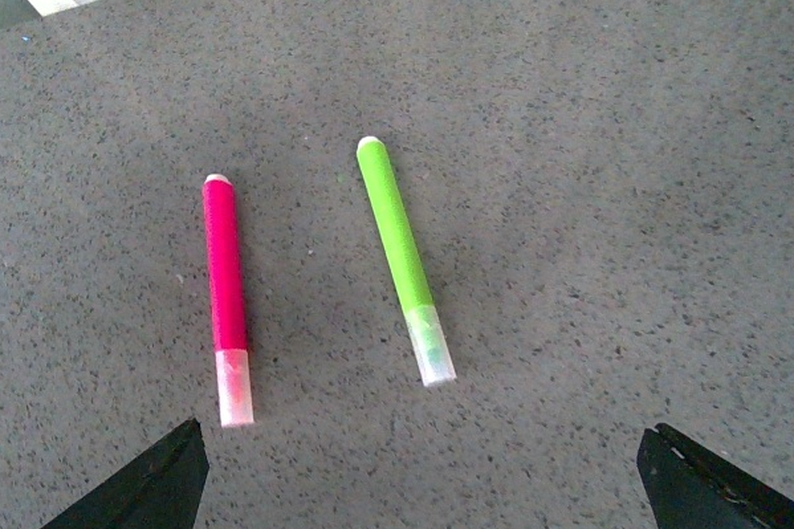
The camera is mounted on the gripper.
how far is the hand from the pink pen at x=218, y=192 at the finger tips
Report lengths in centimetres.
21.6
